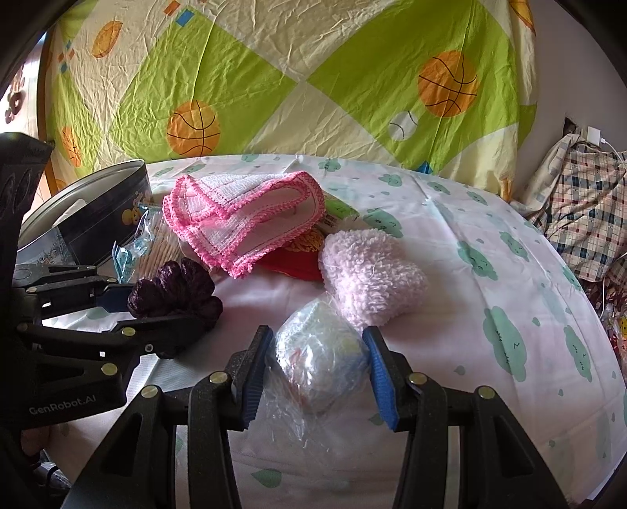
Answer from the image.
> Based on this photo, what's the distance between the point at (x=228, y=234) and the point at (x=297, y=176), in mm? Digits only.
68
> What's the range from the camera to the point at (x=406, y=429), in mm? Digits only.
62
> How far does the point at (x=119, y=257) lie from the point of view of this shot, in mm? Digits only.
138
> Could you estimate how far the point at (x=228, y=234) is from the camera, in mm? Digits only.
143
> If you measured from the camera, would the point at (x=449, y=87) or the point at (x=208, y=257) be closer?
point at (x=208, y=257)
